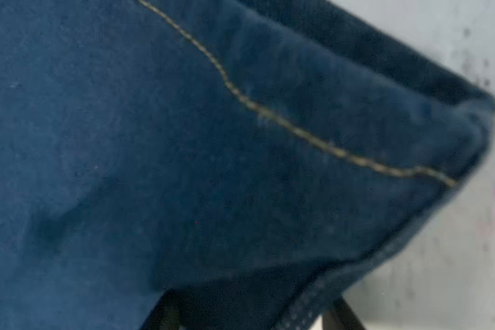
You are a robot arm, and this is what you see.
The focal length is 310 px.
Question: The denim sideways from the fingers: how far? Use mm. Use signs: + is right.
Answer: -43

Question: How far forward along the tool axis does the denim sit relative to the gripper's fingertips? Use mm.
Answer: 25

